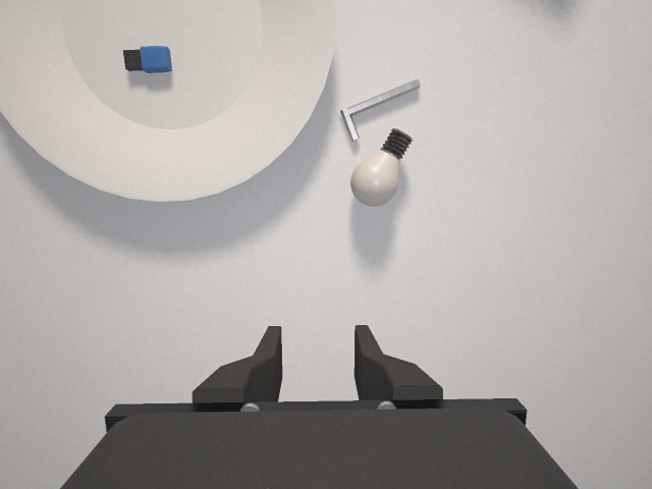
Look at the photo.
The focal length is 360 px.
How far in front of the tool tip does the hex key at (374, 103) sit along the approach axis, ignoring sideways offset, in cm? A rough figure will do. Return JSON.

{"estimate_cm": 13}

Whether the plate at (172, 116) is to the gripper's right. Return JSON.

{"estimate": false}

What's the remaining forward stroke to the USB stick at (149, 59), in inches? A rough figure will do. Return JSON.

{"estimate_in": 5}

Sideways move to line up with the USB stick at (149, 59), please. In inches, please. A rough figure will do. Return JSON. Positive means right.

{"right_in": -4}

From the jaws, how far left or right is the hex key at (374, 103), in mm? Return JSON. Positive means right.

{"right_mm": 40}

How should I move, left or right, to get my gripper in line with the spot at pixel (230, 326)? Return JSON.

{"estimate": "left"}

